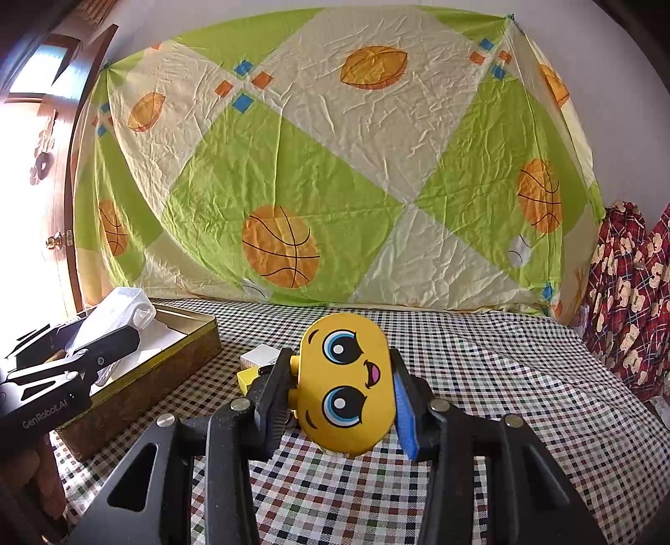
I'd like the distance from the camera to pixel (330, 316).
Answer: 11.5 centimetres
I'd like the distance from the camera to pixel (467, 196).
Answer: 41.3 centimetres
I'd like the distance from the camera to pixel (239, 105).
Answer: 39.5 centimetres
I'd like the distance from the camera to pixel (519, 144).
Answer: 36.8 centimetres
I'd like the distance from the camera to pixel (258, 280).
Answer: 49.8 centimetres
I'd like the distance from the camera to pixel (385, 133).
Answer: 39.9 centimetres
